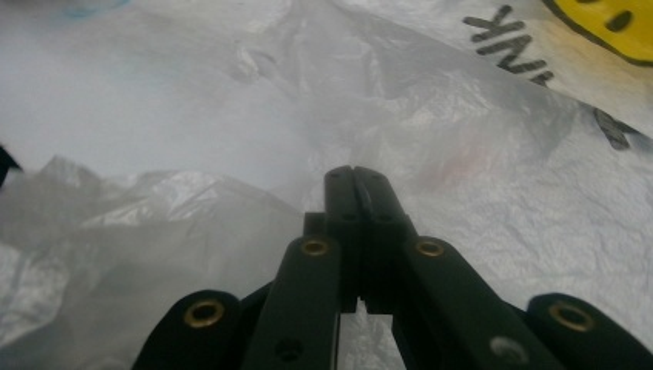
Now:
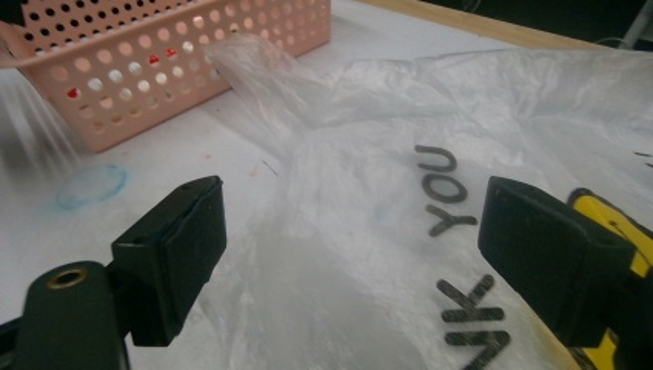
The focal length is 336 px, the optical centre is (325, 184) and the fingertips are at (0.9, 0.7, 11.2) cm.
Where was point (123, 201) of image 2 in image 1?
[137, 6]
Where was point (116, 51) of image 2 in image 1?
out of view
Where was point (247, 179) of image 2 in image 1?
out of view
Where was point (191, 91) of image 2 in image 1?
out of view
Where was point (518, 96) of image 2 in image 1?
out of view
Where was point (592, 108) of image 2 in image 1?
out of view
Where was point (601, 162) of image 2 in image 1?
out of view
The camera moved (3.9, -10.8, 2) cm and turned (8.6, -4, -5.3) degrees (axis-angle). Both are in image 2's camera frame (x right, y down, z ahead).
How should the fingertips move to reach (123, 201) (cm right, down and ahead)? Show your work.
In image 1: (137, 6)
Lens distortion: small
Corrected for the turn = (137, 6) rotated by (-8.6, 4, 5.3) degrees = (191, 57)
Disparity in y = 57 - 201 = -144 px
Pixels from centre = 57 - 184 = -127 px
Depth = (focal length * move down - pixels from centre * move ahead) / disparity = (336 * (-10.8) - (-127) * 2) / (-144) = (-3628.8 - (-254)) / (-144) = -3374.8 / (-144) = 23.4 cm
Right of the camera = (x - centre x) * depth / focal length = (123 - 325) * 23.4 / 336 = -14.1 cm
Down from the camera = (y - centre y) * depth / focal length = (201 - 184) * 23.4 / 336 = 1.2 cm
From the fingertips = (right, down, depth) - fingertips = (-14.1, 1.2, 23.4) - (0.9, 0.7, 11.2) = (-15.0, 0.5, 12.2) cm
Between the fingers? no
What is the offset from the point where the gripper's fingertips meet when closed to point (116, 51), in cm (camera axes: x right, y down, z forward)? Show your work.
In image 1: out of view, so can't triangulate
Depth ~ 23.5 cm
Right of the camera ~ -14.8 cm
Down from the camera ~ -9.4 cm
From the fingertips = (right, down, depth) - fingertips = (-14.8, -9.4, 23.5) - (0.9, 0.7, 11.2) = (-15.7, -10.1, 12.3) cm
Between the fingers? no
